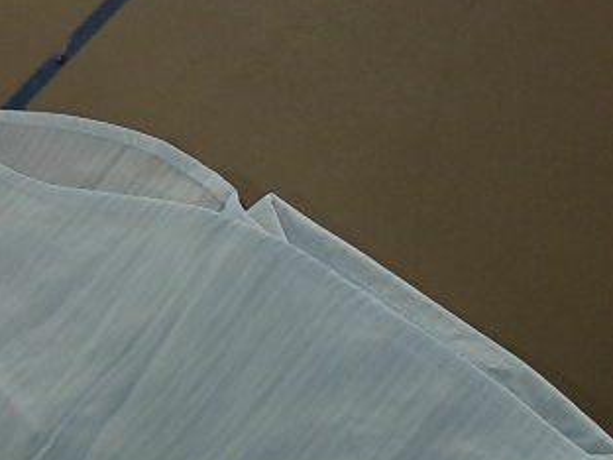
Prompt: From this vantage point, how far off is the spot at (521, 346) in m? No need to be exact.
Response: 0.38m

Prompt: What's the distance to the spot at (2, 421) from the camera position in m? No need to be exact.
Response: 0.43m

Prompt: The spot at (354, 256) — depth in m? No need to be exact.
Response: 0.41m

